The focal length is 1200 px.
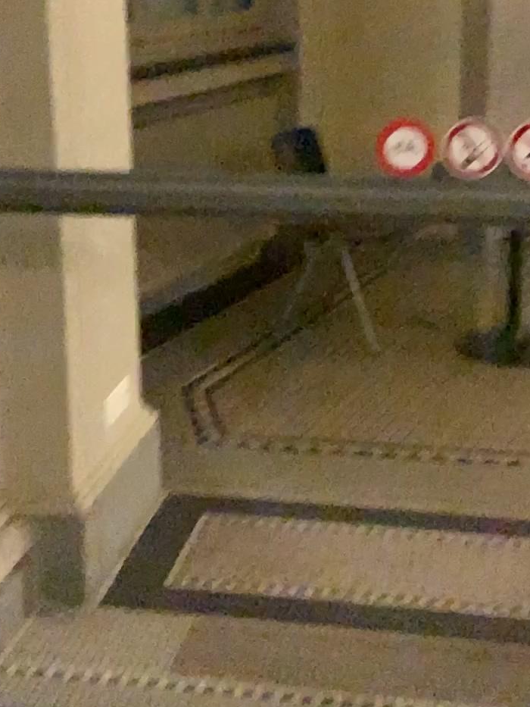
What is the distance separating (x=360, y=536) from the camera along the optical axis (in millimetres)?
3283

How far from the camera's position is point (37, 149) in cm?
279

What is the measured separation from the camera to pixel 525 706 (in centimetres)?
263

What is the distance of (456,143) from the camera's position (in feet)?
6.43

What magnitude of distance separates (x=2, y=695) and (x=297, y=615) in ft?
2.36

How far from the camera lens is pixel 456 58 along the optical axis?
6.32 ft

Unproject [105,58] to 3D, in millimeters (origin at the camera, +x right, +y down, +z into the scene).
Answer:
(-382, -700, 2824)

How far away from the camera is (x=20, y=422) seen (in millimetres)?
2954

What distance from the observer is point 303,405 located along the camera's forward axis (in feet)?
13.4

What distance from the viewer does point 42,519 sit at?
9.96 ft

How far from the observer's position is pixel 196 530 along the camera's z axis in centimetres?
341

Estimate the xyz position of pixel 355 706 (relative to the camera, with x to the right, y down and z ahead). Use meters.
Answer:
(0.19, 0.74, 2.65)

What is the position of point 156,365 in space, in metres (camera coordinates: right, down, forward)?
(-0.41, 0.04, 4.64)
